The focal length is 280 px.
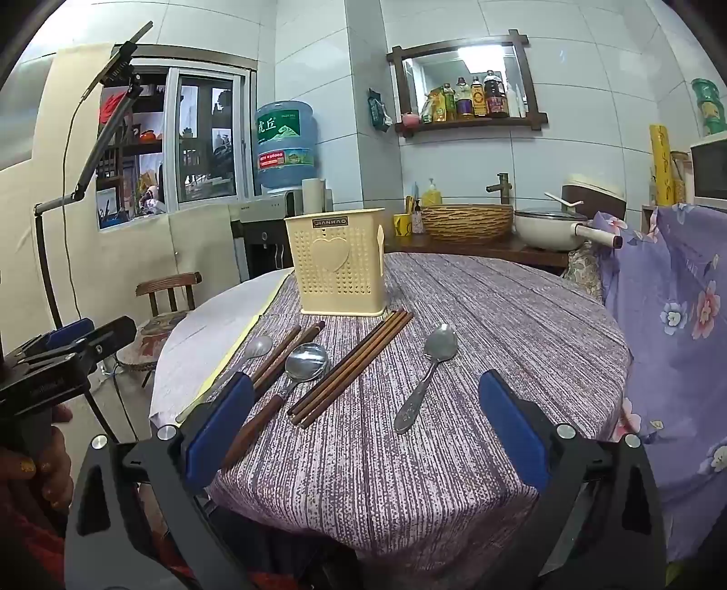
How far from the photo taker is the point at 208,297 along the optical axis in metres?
1.068

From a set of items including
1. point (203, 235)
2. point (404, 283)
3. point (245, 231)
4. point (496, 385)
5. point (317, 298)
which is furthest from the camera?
point (245, 231)

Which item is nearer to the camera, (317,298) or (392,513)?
(392,513)

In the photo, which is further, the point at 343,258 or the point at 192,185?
the point at 192,185

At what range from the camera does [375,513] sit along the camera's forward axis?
12.7 centimetres

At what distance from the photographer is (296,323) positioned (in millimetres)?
411

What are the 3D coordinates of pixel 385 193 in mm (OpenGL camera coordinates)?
(100, 472, -1264)

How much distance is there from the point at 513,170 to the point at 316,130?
0.933 meters

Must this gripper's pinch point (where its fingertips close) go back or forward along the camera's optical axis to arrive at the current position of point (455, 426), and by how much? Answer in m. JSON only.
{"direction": "forward", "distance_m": 0.062}

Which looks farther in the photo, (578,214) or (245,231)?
(245,231)

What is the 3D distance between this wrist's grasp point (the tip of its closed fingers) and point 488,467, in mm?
115

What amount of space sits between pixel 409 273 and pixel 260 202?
733mm

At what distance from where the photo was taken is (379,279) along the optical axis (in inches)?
15.99

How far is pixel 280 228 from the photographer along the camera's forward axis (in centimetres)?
102.6

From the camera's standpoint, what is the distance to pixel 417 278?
0.585 meters

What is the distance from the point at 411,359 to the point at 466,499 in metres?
0.174

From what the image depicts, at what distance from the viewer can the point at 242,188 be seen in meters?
1.179

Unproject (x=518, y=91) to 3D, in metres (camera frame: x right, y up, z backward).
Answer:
(0.720, 0.943, -0.898)

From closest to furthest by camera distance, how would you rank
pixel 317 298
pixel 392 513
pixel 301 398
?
1. pixel 392 513
2. pixel 301 398
3. pixel 317 298

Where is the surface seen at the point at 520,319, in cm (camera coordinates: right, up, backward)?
(22.4, -3.7, -35.4)

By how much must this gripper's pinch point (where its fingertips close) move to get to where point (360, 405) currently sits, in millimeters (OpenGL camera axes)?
(-5, -61, -99)

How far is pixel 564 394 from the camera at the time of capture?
195 mm

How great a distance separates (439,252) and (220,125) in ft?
3.885

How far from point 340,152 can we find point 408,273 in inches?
30.12

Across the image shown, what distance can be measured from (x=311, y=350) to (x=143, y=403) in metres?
0.807

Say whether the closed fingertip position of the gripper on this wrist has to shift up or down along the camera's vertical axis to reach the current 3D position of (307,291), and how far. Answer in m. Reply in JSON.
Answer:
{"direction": "up", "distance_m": 0.040}

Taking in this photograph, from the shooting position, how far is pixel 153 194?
0.916 m
